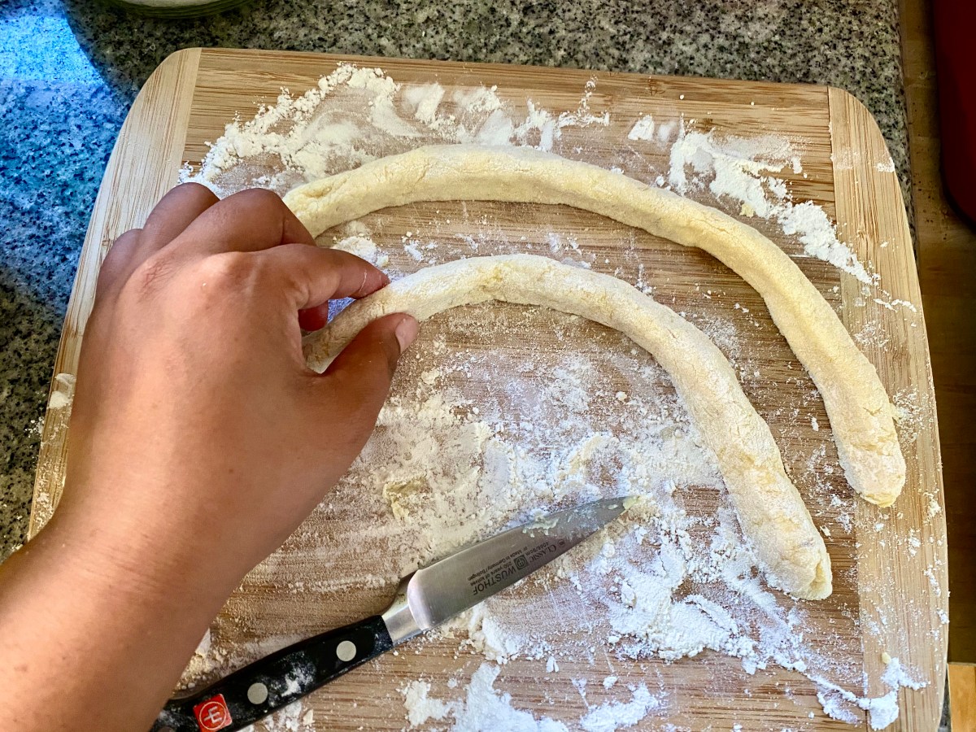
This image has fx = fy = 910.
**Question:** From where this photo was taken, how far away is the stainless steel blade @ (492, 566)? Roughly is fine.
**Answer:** Estimated at 34cm.

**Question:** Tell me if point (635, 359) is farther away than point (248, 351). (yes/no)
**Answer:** Yes.

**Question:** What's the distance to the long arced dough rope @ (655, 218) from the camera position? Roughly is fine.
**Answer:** Around 37cm.

